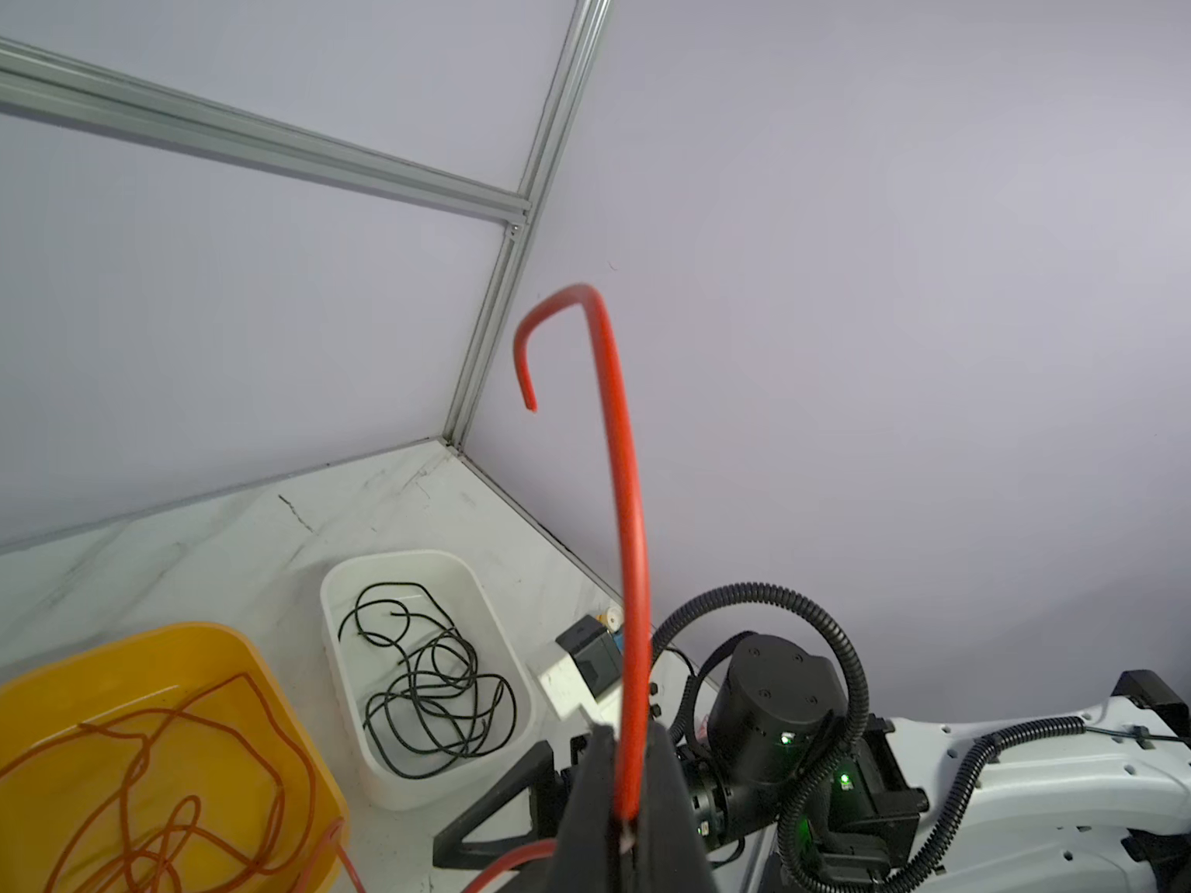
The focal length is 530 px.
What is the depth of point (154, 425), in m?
0.55
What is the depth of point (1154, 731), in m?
0.33
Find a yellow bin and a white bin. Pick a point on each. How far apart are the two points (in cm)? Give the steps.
Yellow bin: pixel (21, 817), depth ≈ 35.6 cm
White bin: pixel (362, 665), depth ≈ 54.3 cm
Offset in the image plane ≈ 14.0 cm
Depth offset = 54.3 − 35.6 = 18.7 cm
Straight-line distance = √(offset in the image plane² + depth offset²) = √(14.0² + 18.7²) = 23.4 cm
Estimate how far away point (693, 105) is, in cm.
66.2
